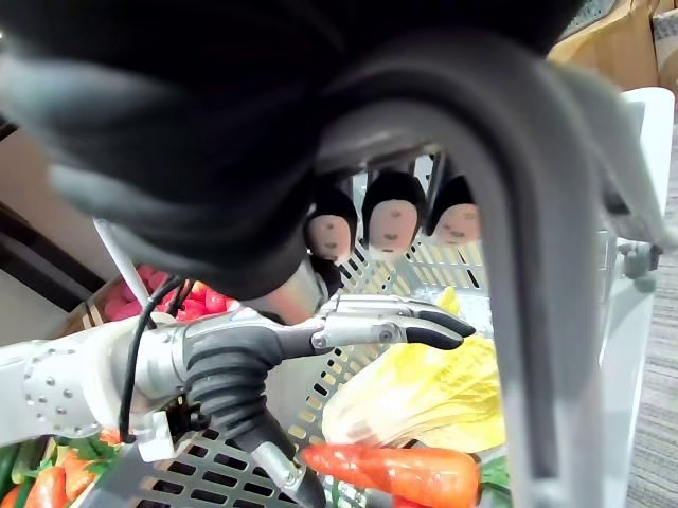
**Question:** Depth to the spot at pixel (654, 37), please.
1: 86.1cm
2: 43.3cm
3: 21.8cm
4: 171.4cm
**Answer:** 1

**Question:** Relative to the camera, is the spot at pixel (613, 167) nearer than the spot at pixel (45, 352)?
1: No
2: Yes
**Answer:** 2

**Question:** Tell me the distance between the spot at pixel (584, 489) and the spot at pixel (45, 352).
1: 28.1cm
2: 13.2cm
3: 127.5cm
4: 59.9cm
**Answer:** 1

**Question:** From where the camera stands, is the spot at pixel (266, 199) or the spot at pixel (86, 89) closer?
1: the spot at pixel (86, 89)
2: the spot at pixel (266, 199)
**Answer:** 1

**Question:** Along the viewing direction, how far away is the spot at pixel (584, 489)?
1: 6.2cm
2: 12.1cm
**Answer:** 1

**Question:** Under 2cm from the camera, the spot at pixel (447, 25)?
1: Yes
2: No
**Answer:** 2

